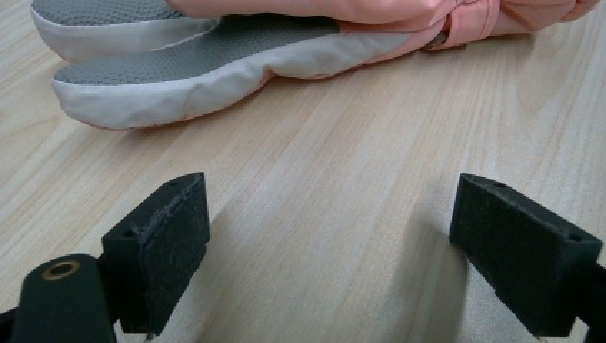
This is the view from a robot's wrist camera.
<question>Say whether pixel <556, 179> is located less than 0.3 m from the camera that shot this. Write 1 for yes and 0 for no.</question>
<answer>1</answer>
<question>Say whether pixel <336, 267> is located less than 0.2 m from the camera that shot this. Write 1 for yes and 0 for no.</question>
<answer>1</answer>
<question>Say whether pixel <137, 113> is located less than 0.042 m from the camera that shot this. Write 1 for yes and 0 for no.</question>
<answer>0</answer>
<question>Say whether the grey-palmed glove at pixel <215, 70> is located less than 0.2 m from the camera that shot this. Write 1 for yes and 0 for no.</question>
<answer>1</answer>
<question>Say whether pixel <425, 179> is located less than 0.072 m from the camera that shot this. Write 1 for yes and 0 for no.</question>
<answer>0</answer>
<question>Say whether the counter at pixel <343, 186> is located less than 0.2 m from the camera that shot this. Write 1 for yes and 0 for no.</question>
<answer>1</answer>
